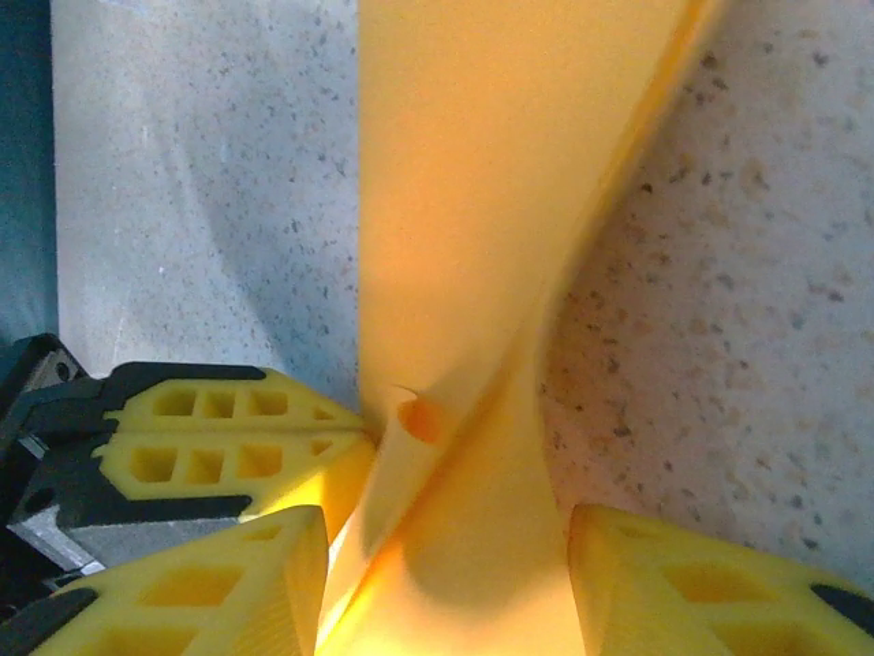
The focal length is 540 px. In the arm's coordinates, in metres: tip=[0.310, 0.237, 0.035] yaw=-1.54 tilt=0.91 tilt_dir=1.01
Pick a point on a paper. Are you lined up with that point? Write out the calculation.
Paper: at (478, 164)
Spot straight below the gripper: (533, 500)
Error right in the image ~ -0.014 m
Error up in the image ~ 0.071 m
Image right, in the arm's axes = (cos(yaw), sin(yaw)) = (cos(-1.54), sin(-1.54)) = (0.031, -1.000)
Image up, in the arm's axes = (-sin(yaw), cos(yaw)) = (1.000, 0.031)
Move = error right * image right + error up * image up = -0.014 * (0.031, -1.000) + 0.071 * (1.000, 0.031) = (0.071, 0.016) m
Target = tip + move = (0.310, 0.237) + (0.071, 0.016) = (0.381, 0.253) m
Distance to move = sqrt(0.071**2 + 0.016**2) = 0.073 m
Lined up (within 0.02 m)? 0.073 >= 0.02, so no
